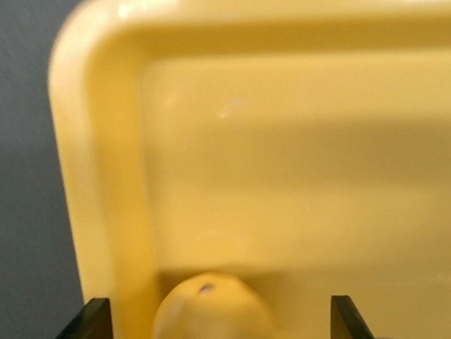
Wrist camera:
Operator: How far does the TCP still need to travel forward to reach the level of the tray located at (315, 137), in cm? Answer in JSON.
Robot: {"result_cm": 0.9}
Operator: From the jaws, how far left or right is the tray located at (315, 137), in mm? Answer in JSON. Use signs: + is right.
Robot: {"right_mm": 41}
